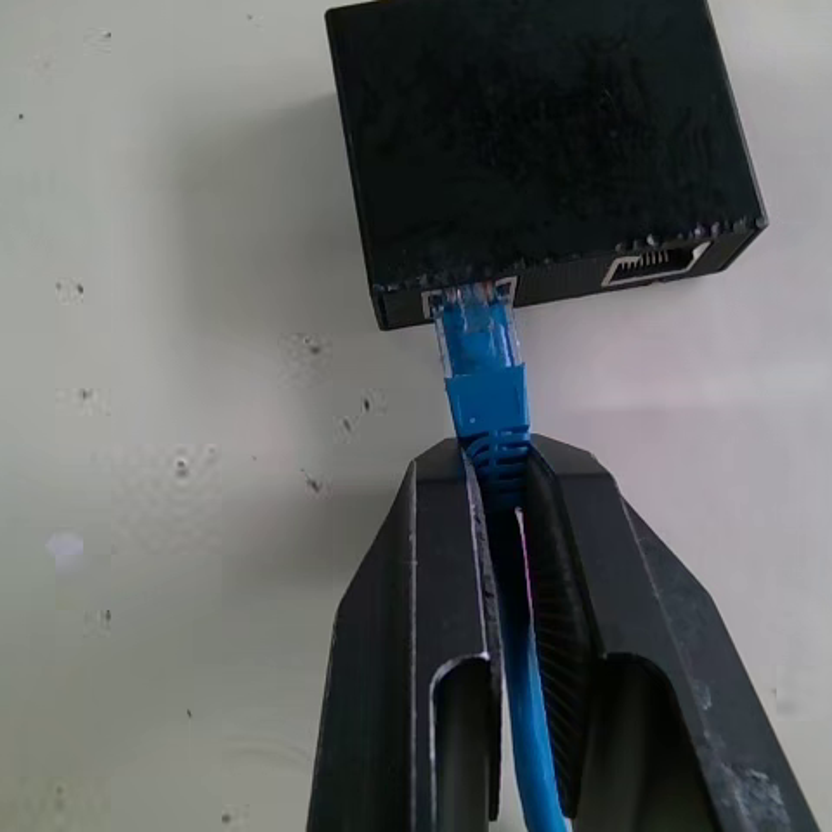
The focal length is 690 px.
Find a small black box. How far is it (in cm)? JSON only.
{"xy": [550, 148], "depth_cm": 9.4}
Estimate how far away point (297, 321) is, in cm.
11.0
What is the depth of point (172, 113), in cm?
11.5
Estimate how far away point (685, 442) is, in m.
0.11
